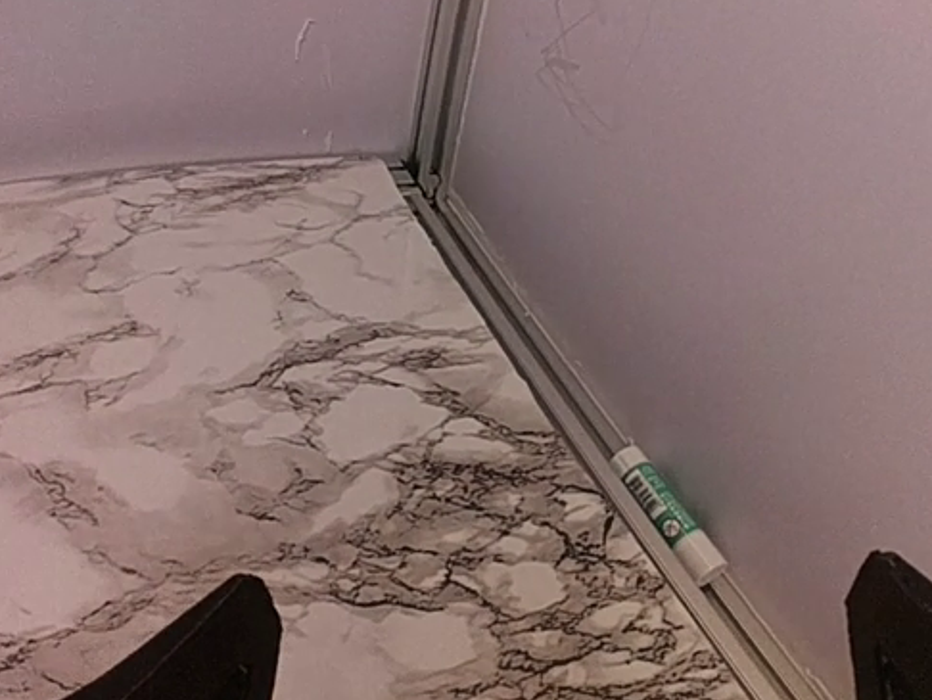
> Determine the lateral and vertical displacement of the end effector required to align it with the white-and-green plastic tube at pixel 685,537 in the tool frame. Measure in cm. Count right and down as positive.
+6.5, +15.0
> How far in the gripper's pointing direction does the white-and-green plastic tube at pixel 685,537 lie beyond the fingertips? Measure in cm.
15.1
